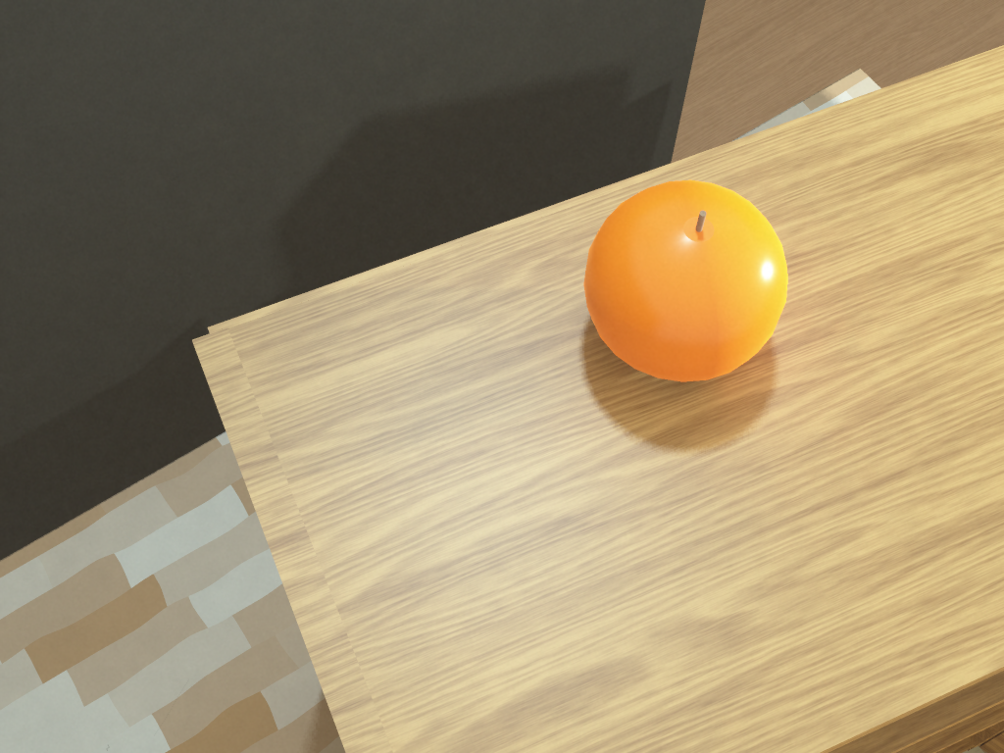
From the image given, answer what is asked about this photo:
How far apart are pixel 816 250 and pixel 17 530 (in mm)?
1165

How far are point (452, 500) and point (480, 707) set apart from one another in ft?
0.264

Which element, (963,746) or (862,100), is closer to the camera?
(862,100)

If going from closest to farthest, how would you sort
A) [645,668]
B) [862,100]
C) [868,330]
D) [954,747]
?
[645,668] → [868,330] → [862,100] → [954,747]

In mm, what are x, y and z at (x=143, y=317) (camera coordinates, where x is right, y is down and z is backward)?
(-360, -60, -1296)

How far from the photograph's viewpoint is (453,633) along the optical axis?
1.557 ft

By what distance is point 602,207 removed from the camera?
56.4 centimetres

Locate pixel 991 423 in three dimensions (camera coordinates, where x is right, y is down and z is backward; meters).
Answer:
(0.197, 0.019, -0.518)

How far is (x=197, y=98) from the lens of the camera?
43.30 inches

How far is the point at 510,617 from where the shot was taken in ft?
1.568

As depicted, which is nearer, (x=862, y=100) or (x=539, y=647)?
(x=539, y=647)

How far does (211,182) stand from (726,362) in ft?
2.668

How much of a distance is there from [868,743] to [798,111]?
0.769 meters

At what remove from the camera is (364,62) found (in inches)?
46.98

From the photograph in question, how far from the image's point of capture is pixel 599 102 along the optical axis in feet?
4.924

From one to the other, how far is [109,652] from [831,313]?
675 millimetres

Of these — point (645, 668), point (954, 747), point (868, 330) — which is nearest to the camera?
point (645, 668)

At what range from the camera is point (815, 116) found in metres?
0.589

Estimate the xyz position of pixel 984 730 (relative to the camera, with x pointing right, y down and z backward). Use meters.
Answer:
(0.348, 0.256, -0.930)

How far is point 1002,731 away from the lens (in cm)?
92.7

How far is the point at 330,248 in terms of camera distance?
4.600 feet

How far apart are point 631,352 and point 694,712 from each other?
0.438ft

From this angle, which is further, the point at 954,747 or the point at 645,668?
the point at 954,747
